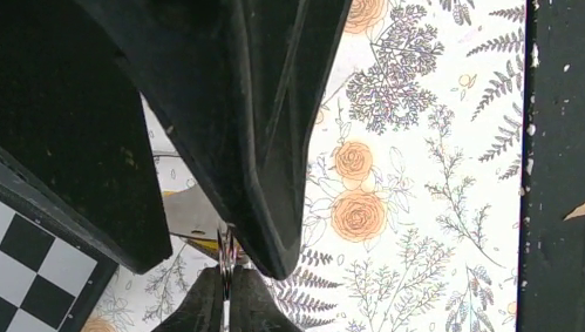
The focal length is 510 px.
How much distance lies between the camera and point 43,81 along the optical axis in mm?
82

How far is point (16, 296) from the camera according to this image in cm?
36.7

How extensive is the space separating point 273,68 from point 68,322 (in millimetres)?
362

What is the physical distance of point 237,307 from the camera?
0.103 m

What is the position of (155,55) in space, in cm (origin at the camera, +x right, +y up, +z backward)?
(-1.7, 1.3, -6.1)

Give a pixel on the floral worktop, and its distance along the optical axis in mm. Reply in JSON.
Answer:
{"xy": [422, 164], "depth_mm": 368}

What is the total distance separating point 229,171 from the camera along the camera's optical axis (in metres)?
0.080

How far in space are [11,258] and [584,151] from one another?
1.380 feet

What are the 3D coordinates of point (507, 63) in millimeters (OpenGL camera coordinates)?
(140, 66, -356)

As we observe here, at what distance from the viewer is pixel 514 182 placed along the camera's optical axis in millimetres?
370

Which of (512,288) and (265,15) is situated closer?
(265,15)

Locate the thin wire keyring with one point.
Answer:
[224,249]

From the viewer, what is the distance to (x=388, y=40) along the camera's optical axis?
35.3 cm

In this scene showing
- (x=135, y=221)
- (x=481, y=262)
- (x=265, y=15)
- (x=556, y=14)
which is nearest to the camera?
(x=265, y=15)

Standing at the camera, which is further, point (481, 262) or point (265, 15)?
point (481, 262)

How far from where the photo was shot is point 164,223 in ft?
0.421

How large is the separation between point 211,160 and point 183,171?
30.1 cm

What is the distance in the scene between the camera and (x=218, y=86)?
0.213ft

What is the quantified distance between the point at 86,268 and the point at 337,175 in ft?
0.656
